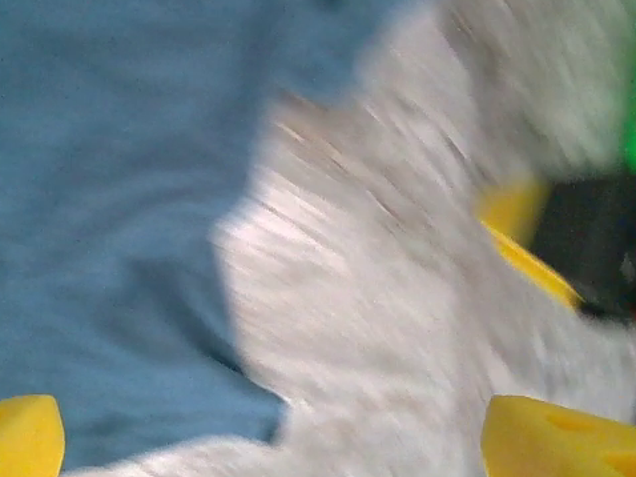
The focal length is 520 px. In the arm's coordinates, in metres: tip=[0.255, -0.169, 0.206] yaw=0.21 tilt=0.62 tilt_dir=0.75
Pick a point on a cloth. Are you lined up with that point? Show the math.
Cloth: pixel (57, 77)
Spot straight below the gripper: (67, 251)
Error right in the picture ≈ -0.001 m
Error up in the picture ≈ 0.084 m
Picture right, in the arm's axes = (cos(yaw), sin(yaw)) = (cos(0.21), sin(0.21)) = (0.978, 0.208)
Picture up, in the arm's axes = (-sin(yaw), cos(yaw)) = (-0.208, 0.978)
Move = error right * picture right + error up * picture up = -0.001 * (0.978, 0.208) + 0.084 * (-0.208, 0.978) = (-0.018, 0.082) m
Target = tip + move = (0.255, -0.169) + (-0.018, 0.082) = (0.237, -0.087) m
Distance to move = sqrt((-0.018)^2 + 0.082^2) = 0.084 m
Lined up (within 0.02 m)? 0.084 >= 0.02, so no
